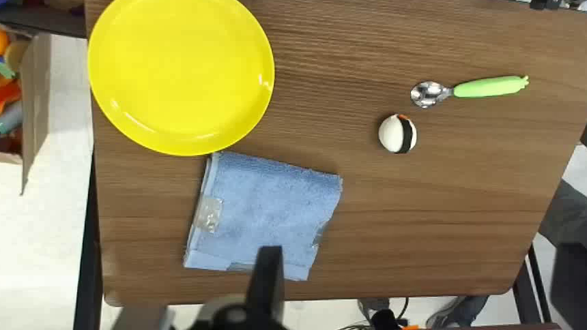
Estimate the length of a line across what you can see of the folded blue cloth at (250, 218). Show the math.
Real span ≈ 15.9 cm
Edges: (197, 206), (321, 235)
Span in pixels = √((321 − 197)² + (235 − 206)²) = 127 px
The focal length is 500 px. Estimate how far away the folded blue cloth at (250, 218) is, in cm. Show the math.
Distance from the camera = focal length × real span ÷ span in pixels = 500 × 15.9 ÷ 127 = 62.6 cm
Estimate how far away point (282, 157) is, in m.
0.596
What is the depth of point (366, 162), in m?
0.629
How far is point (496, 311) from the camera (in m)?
1.751
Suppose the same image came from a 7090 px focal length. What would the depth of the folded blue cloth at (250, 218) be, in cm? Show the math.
Distance from the camera = focal length × real span ÷ span in pixels = 7090 × 15.9 ÷ 127 = 887.6 cm
